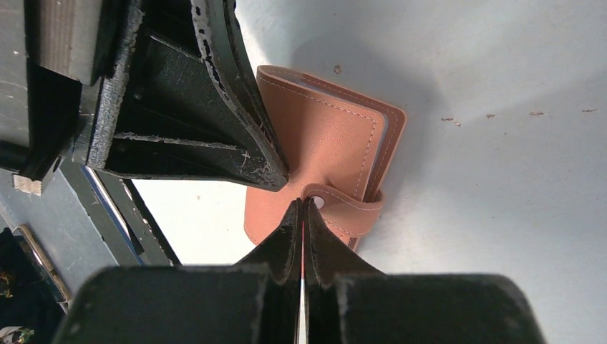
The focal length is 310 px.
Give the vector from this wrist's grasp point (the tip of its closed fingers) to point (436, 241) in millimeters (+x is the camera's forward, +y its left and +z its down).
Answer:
(8, -68, 18)

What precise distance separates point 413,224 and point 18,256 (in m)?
0.863

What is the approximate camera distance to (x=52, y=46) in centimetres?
6.7

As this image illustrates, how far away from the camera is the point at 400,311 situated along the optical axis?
0.100 ft

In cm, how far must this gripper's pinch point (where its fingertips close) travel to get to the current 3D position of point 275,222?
3.4

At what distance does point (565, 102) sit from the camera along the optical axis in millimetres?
111

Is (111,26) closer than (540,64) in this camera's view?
Yes

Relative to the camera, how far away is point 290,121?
14.3 cm

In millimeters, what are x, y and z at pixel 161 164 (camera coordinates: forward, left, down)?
(128, 60, -3)

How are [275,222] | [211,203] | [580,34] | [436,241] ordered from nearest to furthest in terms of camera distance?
[580,34] < [436,241] < [275,222] < [211,203]

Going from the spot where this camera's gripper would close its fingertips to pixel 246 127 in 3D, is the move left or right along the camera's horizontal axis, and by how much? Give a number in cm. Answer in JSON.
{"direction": "left", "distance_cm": 2.1}

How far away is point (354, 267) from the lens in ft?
0.244

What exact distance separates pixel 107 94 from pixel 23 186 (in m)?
0.040

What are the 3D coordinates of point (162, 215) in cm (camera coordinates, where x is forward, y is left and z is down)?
(29.6, 13.8, 4.1)

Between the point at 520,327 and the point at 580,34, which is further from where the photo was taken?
the point at 580,34

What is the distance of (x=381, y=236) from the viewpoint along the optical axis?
174mm

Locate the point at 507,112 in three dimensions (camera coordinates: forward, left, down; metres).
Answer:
(0.122, -0.080, -0.024)

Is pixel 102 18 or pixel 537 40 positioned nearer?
pixel 102 18

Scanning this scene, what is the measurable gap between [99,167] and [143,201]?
216 millimetres

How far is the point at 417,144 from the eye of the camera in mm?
145

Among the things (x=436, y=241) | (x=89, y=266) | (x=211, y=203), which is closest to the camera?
(x=436, y=241)

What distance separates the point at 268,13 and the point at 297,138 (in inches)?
2.79

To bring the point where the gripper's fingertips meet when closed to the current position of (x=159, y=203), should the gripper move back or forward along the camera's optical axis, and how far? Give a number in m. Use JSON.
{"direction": "forward", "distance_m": 0.141}

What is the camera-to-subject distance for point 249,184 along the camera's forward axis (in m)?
0.151

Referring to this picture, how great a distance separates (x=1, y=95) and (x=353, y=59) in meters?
0.125

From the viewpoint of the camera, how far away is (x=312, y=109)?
0.135m
